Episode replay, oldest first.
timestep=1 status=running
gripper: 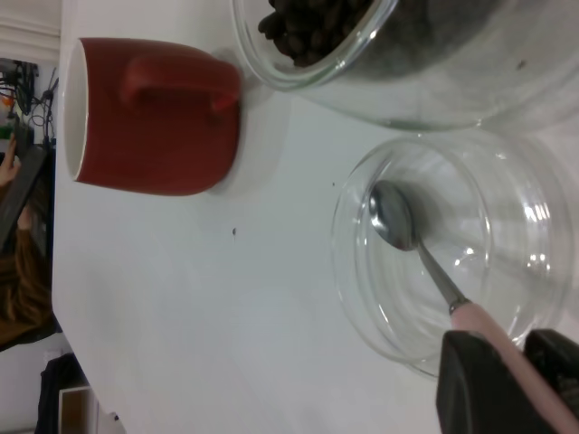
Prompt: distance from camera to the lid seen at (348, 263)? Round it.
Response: 24 cm

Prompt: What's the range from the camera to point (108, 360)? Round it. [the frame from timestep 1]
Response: 60 cm

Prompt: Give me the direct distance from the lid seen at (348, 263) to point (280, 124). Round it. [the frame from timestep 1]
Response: 9 cm

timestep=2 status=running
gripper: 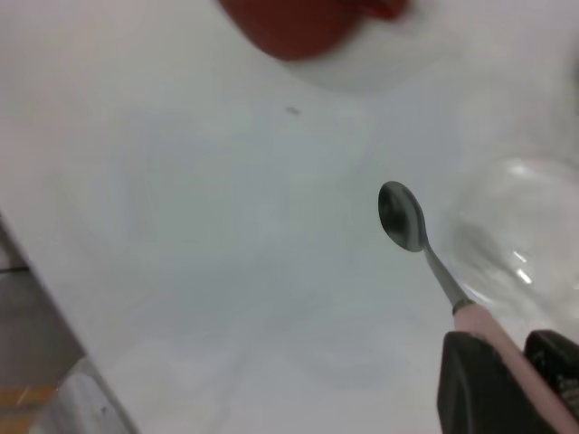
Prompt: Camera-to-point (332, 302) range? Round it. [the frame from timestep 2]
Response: 34 cm

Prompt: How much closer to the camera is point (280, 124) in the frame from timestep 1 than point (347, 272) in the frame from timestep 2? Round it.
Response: 5 cm

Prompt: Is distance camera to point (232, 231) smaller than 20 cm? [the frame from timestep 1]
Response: No

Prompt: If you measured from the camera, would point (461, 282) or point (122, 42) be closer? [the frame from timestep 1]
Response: Point (461, 282)

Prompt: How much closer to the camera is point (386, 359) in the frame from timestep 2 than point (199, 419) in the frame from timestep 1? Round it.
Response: 7 cm

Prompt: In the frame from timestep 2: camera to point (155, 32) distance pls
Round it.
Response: 45 cm

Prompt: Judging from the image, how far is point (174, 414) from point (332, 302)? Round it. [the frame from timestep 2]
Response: 14 cm

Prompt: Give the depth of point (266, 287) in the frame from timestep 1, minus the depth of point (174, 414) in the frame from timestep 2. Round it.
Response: -8 cm

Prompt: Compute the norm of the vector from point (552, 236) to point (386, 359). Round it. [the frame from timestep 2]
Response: 11 cm

